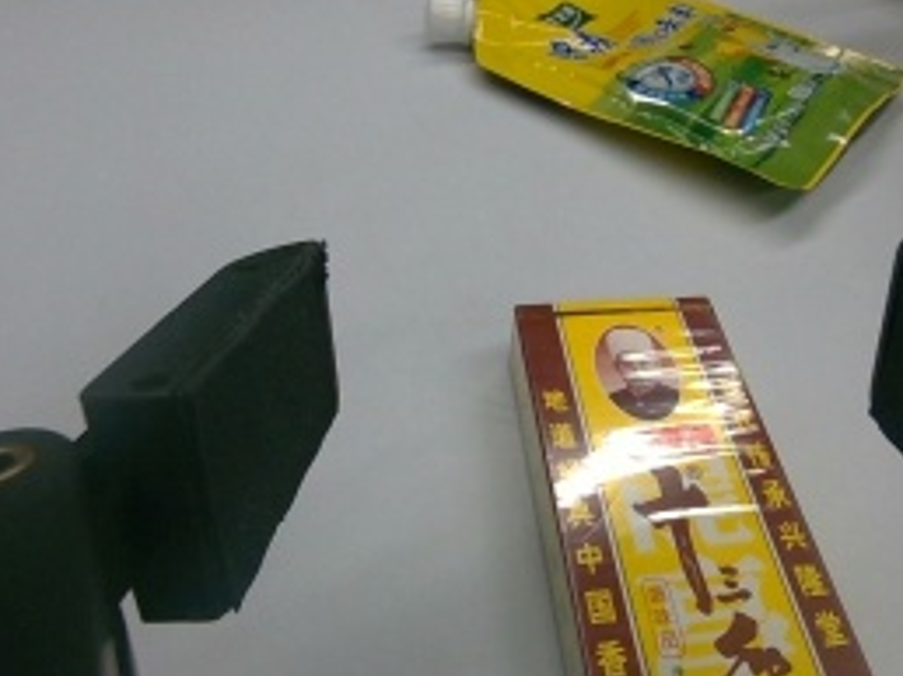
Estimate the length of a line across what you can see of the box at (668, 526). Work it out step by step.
True size ≈ 6.0 cm
Edges: (547, 550), (795, 503)
Size in the image = √((795 − 547)² + (550 − 503)²) = 252 px
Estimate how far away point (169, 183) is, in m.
0.272
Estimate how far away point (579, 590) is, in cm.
15.9
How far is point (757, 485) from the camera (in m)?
0.183
